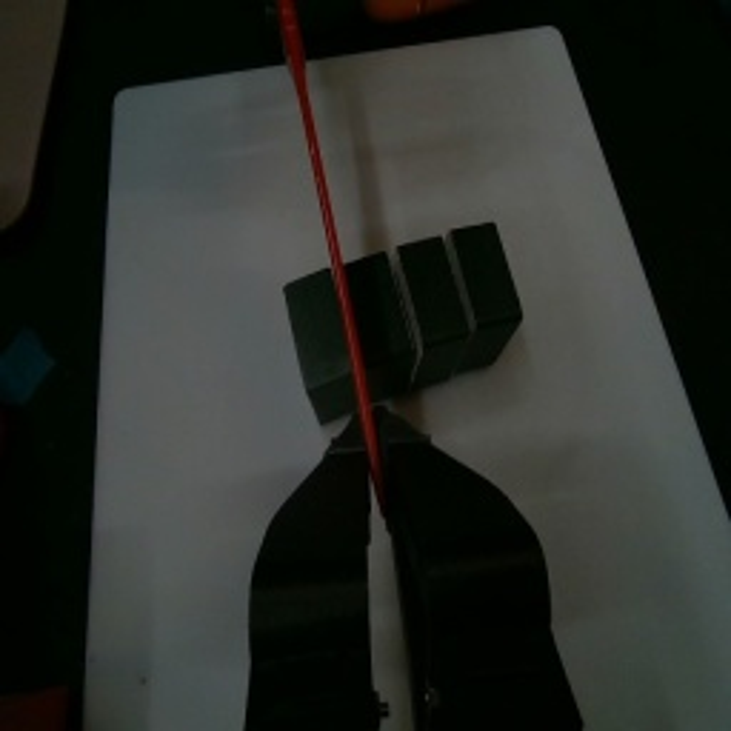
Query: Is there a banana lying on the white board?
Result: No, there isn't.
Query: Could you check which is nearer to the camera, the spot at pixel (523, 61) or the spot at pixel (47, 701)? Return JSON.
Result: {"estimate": "spot at pixel (47, 701)"}
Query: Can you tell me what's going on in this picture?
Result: In a dimly lit scene, a black gripper holds a long thin red object over a dark green block that looks cut into slices on a white board.
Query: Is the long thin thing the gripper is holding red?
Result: Yes, it's red.
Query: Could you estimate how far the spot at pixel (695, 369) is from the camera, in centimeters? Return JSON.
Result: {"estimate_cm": 18.9}
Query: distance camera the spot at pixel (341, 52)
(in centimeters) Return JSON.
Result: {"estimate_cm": 23.2}
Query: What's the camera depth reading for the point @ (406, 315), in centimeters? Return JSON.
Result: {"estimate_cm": 15.3}
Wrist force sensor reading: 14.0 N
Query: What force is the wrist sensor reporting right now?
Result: 14.0 N
